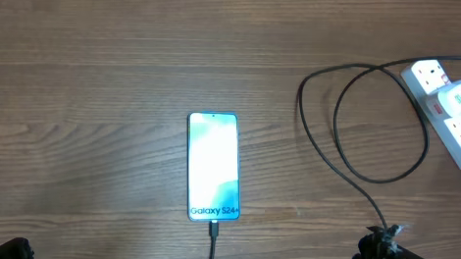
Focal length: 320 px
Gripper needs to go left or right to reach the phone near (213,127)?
Right.
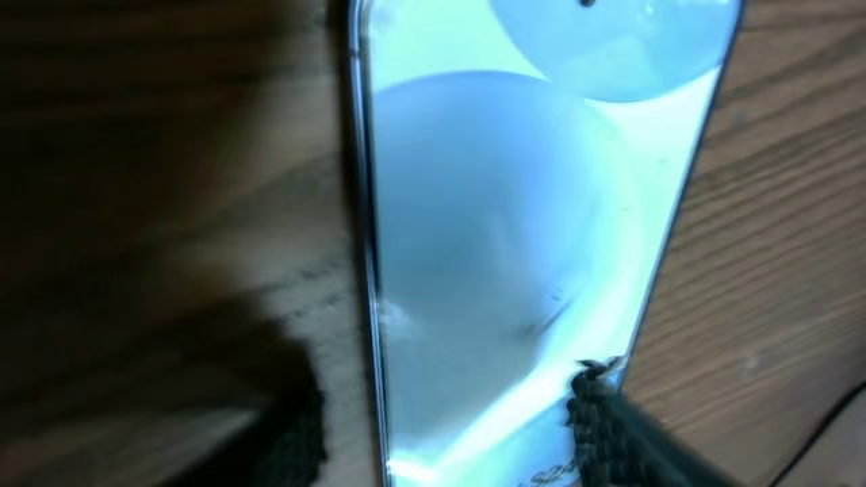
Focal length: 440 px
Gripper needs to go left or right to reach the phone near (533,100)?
Right.
